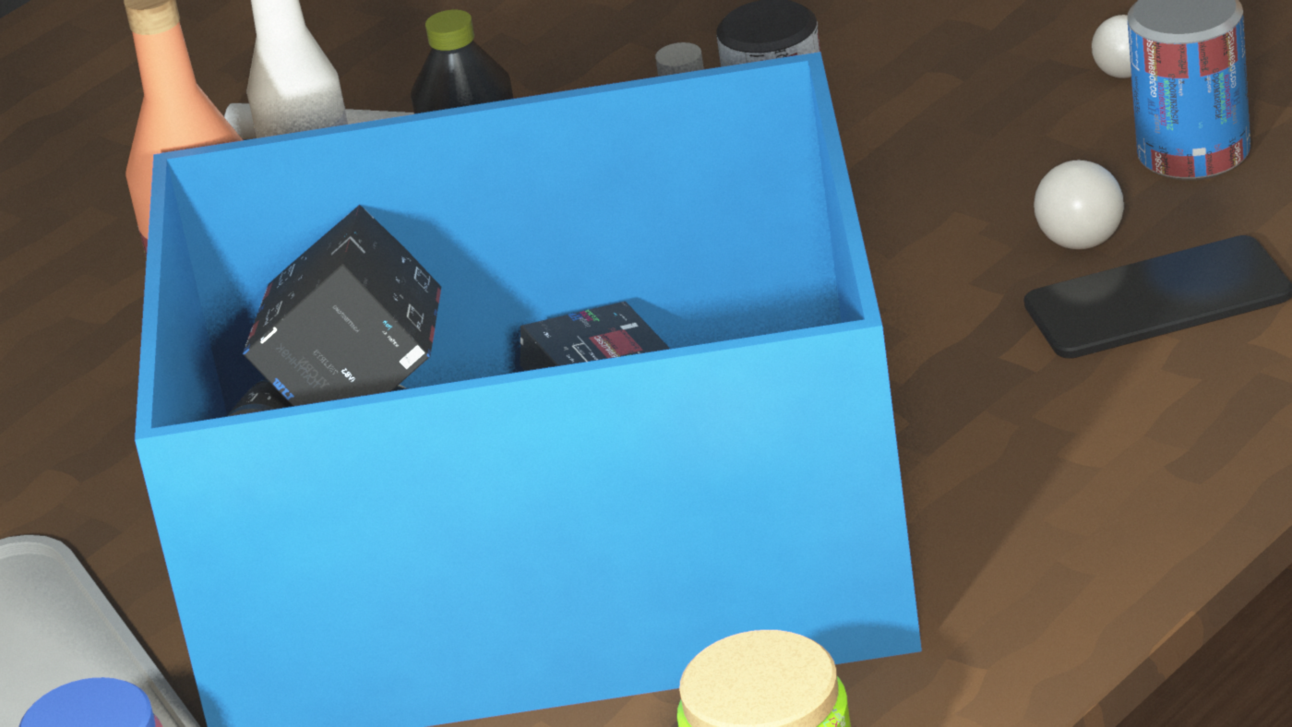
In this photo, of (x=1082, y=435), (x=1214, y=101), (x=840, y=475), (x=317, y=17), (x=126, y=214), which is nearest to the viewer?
(x=840, y=475)

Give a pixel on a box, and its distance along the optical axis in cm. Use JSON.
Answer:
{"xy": [345, 316], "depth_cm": 218.8}

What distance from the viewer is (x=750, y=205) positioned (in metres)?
2.372

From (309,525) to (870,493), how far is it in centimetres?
30.4

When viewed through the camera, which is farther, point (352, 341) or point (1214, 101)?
point (1214, 101)

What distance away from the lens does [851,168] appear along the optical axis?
2637 mm

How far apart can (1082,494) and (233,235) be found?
0.528 meters

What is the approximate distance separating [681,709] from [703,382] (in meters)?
0.174

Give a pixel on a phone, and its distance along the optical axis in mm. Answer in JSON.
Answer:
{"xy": [1157, 296], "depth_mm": 2445}

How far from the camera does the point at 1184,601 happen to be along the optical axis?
86.75 inches

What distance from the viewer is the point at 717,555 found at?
215.2 centimetres

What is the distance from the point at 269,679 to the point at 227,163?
333 mm

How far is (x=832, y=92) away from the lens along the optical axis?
8.934 feet

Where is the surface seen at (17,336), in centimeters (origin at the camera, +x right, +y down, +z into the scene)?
(-41.6, -1.8, 260.3)

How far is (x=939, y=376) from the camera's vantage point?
7.938 feet

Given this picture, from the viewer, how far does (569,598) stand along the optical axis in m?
2.161

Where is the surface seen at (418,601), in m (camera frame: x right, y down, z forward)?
(-0.125, 0.130, 2.154)

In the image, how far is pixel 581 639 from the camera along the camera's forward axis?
2.177m
